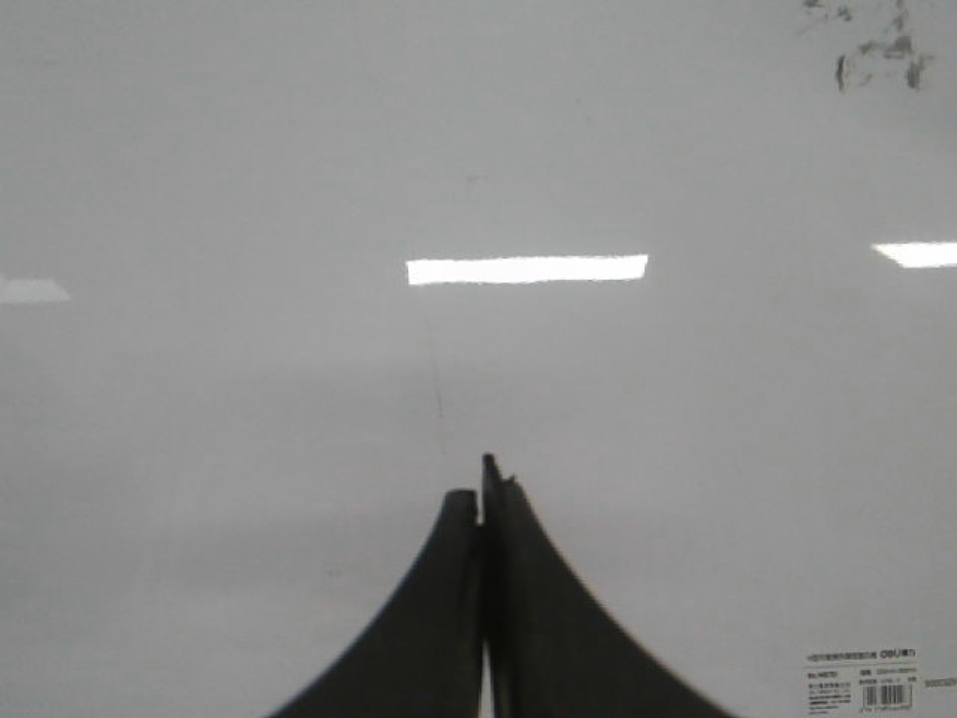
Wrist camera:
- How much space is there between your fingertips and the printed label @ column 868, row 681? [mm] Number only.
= 292
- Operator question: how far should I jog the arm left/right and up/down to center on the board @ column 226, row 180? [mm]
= 110 to the left; 25 up
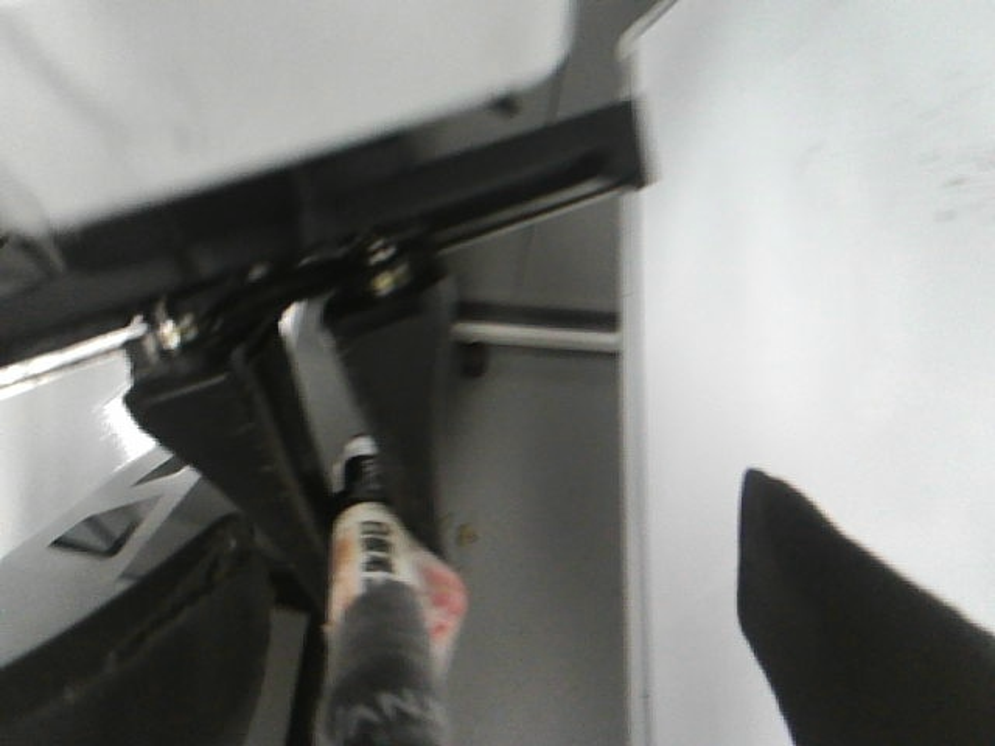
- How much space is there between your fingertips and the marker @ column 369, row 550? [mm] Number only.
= 42
